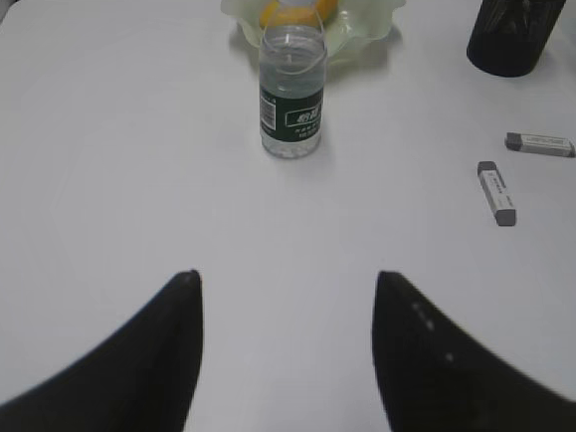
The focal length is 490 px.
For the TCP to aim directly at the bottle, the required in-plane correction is 0.3 inches right and 1.2 inches up.
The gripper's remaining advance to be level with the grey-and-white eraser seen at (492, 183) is 12.3 inches.
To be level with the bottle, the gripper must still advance 12.1 inches.
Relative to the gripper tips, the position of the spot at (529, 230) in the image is higher.
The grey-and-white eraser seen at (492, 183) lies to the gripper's right.
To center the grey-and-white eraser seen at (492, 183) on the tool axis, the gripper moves 7.5 inches right and 3.5 inches down.
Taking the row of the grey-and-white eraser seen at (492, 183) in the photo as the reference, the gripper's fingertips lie below it.
